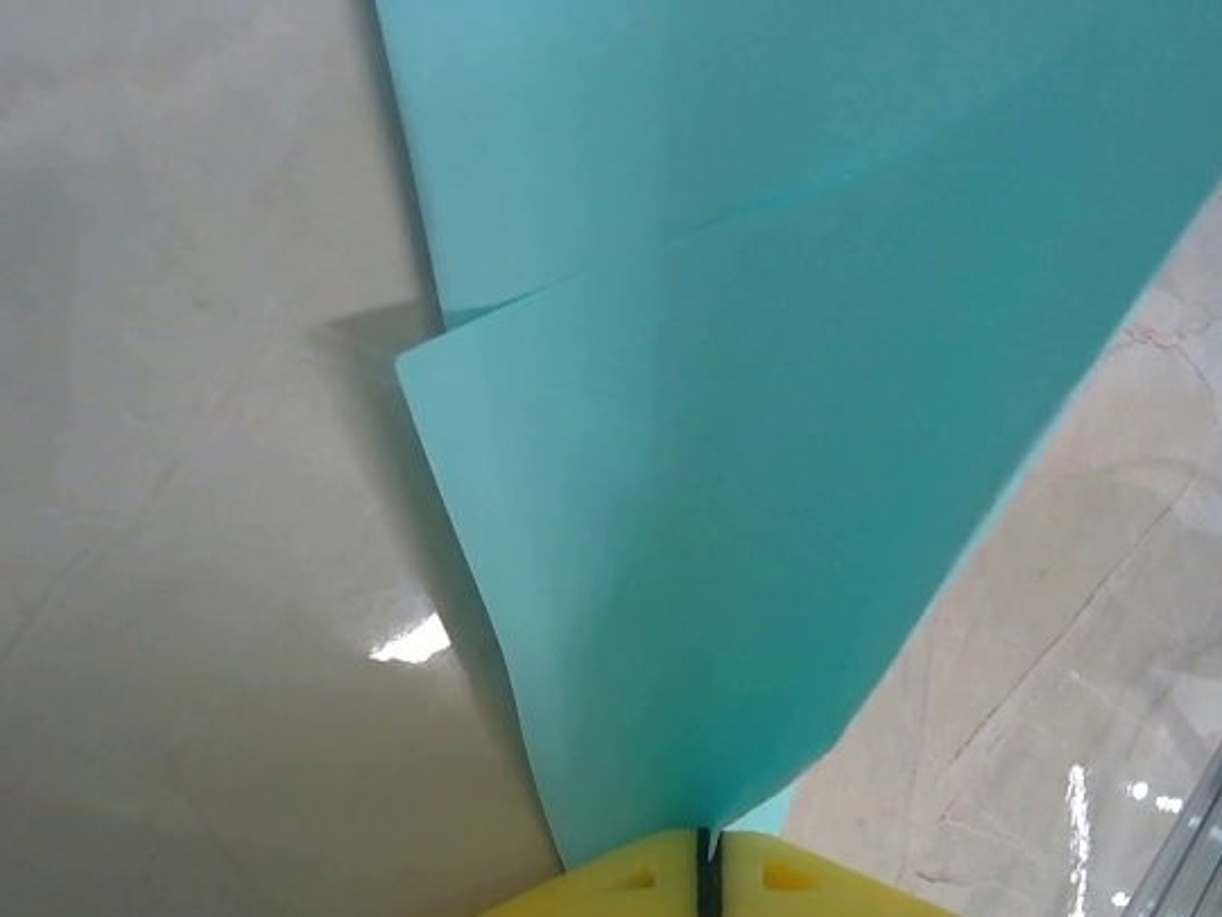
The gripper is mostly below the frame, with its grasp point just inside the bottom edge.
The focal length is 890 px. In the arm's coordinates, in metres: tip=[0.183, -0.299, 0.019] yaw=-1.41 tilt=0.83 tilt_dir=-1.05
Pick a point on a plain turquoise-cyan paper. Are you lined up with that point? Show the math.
Plain turquoise-cyan paper: pixel (720, 453)
Spot straight below the gripper: (686, 869)
Gap right in the picture ≈ -0.005 m (as if seen from straight overhead; perspective puts the point's pixel right of the landing spot)
Gap up in the picture ≈ 0.045 m
Picture right, in the arm's axes = (cos(yaw), sin(yaw)) = (cos(-1.41), sin(-1.41)) = (0.160, -0.987)
Picture up, in the arm's axes = (-sin(yaw), cos(yaw)) = (0.987, 0.160)
Move = gap right × picture right + gap up × picture up = -0.005 × (0.160, -0.987) + 0.045 × (0.987, 0.160) = (0.044, 0.012) m
Target = tip + move = (0.183, -0.299) + (0.044, 0.012) = (0.227, -0.287) m
Length of the move = √(0.044² + 0.012²) = 0.046 m
Lined up (within 0.02 m)? 0.046 ≥ 0.02, so no
